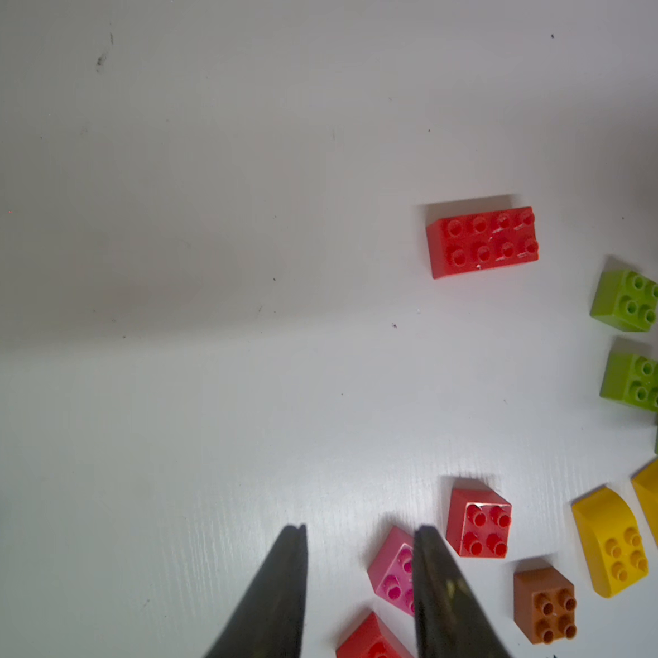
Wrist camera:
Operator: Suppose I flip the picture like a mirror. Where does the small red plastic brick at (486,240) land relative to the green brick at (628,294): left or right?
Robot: right
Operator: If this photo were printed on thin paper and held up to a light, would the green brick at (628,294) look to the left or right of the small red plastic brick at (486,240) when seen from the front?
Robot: right
